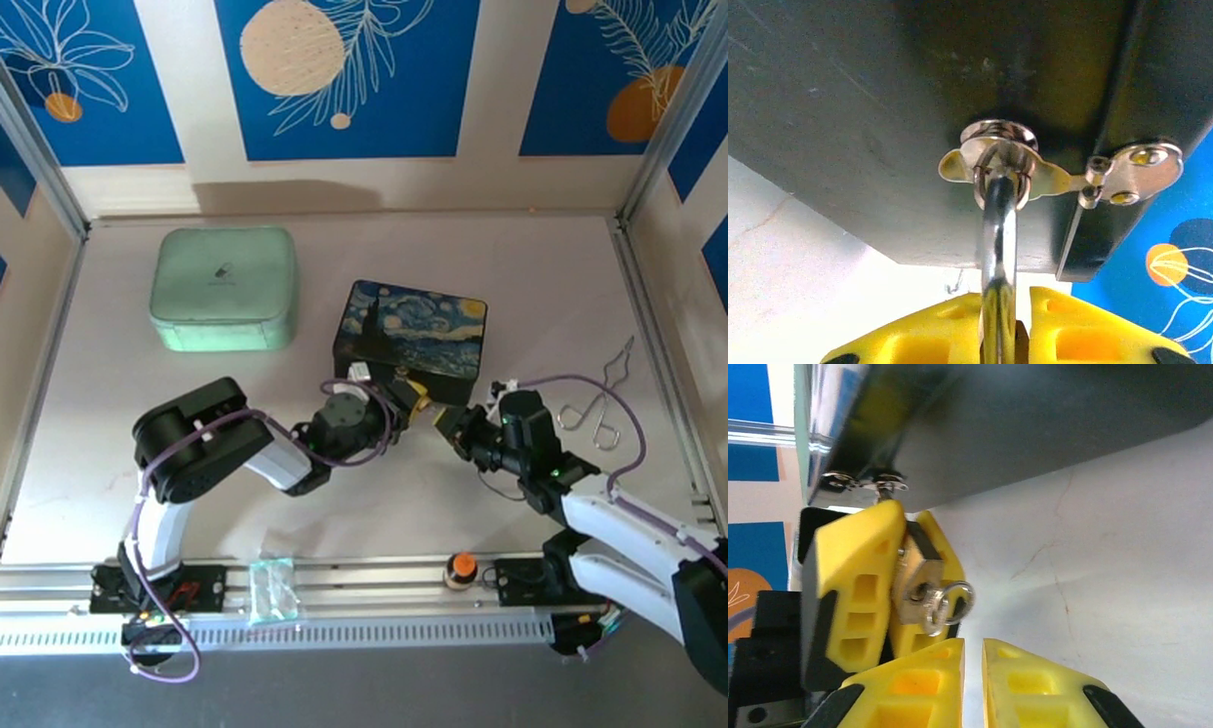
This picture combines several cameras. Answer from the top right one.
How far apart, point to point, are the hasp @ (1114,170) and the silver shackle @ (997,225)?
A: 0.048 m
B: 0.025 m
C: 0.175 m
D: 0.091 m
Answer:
B
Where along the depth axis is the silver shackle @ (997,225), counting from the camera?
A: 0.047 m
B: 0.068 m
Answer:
B
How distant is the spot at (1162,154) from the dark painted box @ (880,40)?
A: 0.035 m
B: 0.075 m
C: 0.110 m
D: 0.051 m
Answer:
D
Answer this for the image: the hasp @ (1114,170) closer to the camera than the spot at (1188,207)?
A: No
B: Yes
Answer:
B
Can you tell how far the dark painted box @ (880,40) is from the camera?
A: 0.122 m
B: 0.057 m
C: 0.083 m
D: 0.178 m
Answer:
B
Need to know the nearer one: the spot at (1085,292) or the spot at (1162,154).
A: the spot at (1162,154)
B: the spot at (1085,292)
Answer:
A
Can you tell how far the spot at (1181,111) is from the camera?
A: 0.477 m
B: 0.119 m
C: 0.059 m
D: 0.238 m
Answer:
C
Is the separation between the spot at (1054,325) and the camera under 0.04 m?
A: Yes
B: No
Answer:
B
